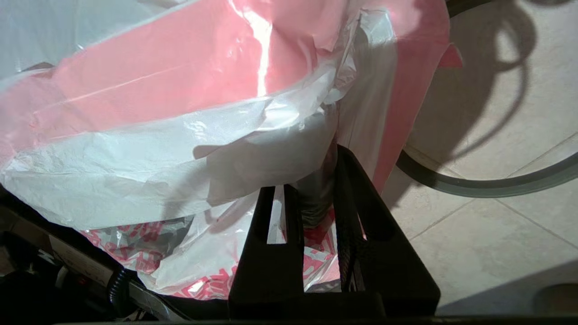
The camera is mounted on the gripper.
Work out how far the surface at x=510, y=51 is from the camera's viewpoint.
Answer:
I'd say 304 mm.
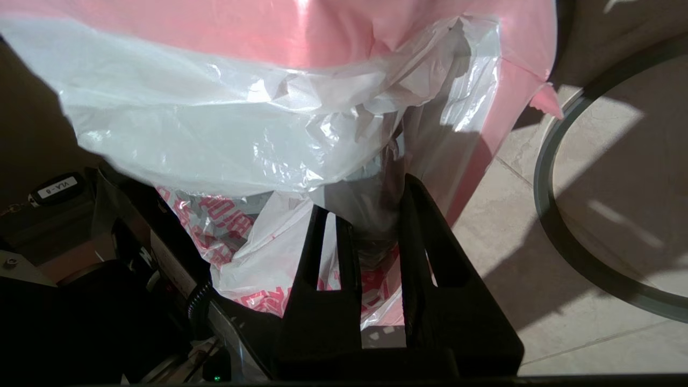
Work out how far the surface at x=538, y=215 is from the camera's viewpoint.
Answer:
I'd say 377 mm.
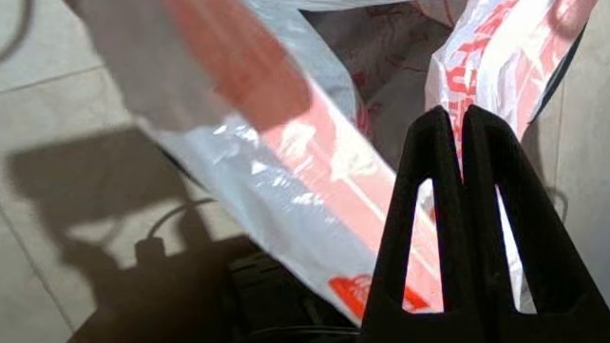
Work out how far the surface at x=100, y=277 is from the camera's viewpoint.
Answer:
I'd say 638 mm.
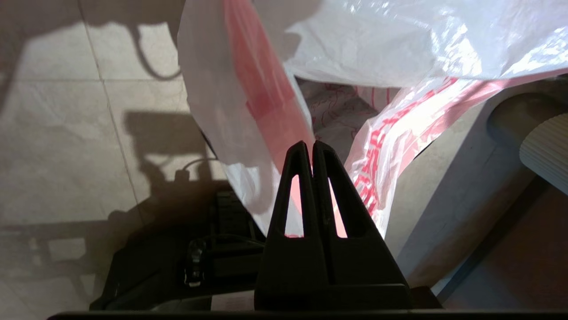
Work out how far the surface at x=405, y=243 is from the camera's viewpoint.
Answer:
I'd say 987 mm.
